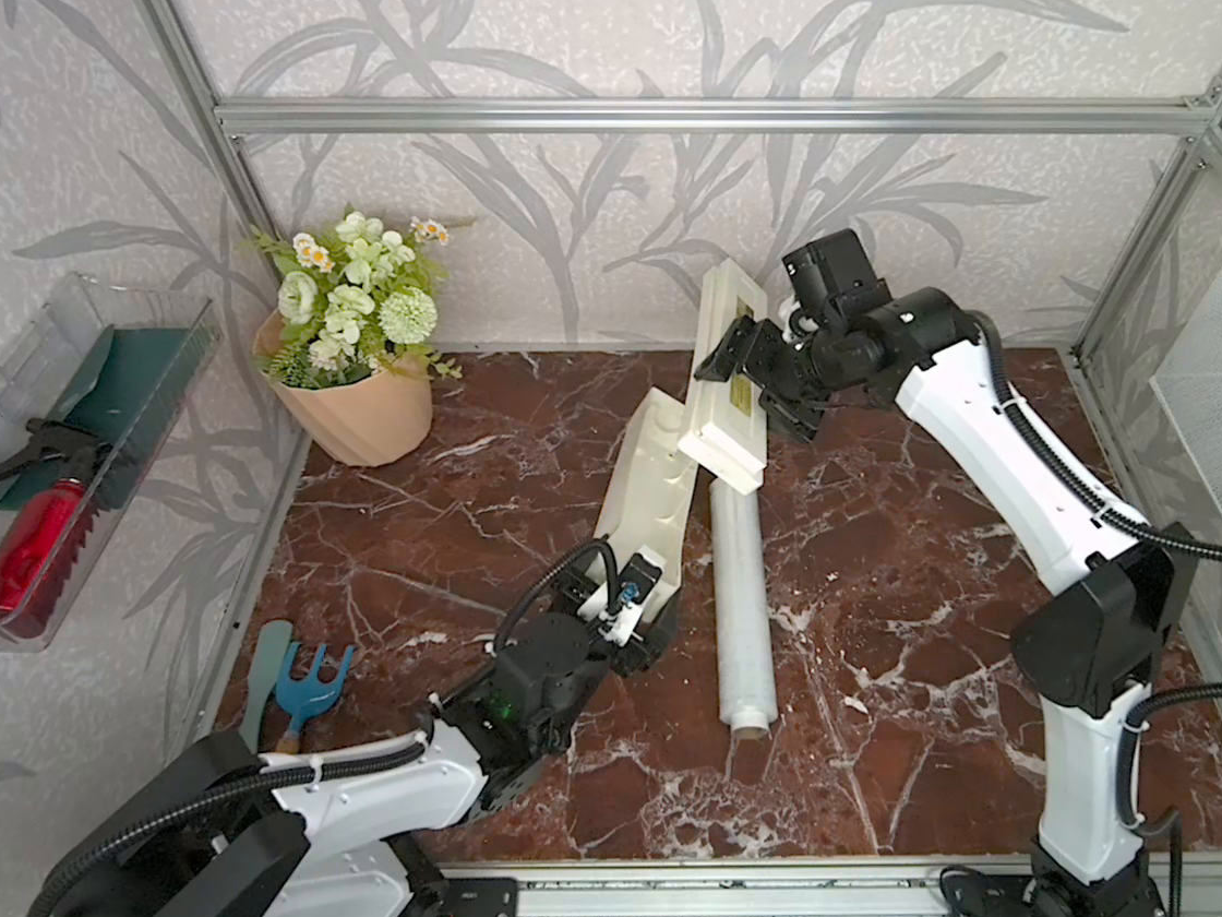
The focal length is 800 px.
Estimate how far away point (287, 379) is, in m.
0.96
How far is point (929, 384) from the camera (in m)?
0.57
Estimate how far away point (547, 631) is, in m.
0.65
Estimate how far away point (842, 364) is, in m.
0.64
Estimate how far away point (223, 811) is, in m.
0.48
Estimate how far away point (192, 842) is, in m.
0.48
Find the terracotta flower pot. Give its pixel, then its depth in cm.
(382, 416), 97.0 cm
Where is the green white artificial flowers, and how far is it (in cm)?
(359, 301), 88.3 cm
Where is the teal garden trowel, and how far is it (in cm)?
(273, 644), 91.6 cm
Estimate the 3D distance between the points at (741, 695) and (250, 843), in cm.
51.9
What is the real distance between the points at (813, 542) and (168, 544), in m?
0.76
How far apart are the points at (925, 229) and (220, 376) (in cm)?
95.6
